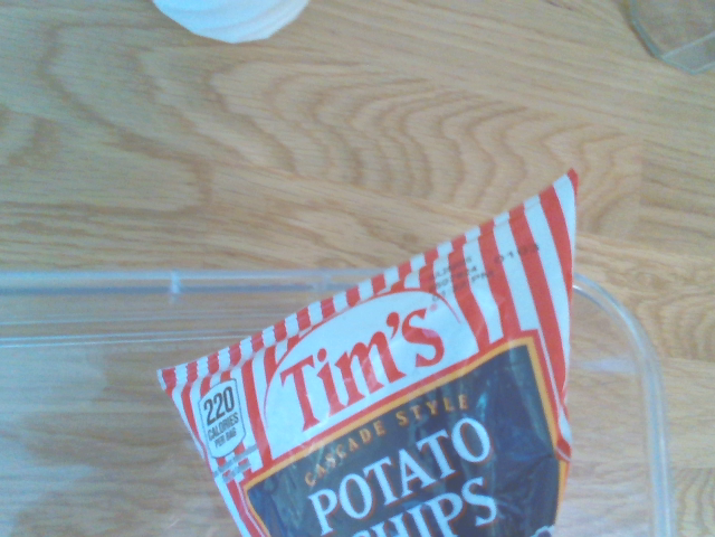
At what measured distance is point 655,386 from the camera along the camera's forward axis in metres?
0.313

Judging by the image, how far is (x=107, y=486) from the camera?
23.0 centimetres

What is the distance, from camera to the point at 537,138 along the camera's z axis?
30.0 cm

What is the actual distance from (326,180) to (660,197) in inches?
6.46

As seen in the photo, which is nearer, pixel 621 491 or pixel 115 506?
pixel 115 506

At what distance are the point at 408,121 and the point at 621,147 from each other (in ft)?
0.352

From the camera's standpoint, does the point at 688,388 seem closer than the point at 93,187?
No

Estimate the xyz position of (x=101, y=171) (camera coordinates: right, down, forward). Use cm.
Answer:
(-8.9, -3.1, 23.7)

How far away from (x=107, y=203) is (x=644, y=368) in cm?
23.9

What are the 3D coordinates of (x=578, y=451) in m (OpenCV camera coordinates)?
(0.095, 0.082, 0.295)

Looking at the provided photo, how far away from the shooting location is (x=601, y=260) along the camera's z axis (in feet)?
1.006

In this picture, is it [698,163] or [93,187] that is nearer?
[93,187]

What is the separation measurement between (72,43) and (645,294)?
25.9 cm

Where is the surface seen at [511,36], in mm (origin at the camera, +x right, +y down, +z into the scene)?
(67, -99, 299)

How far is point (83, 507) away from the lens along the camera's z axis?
22.7cm

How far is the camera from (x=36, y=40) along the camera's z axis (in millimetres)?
233

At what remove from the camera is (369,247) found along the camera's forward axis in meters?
0.269

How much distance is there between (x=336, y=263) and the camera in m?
0.264

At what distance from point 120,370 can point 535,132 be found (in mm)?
197

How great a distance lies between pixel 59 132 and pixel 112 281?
0.176 ft

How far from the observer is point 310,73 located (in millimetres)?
266
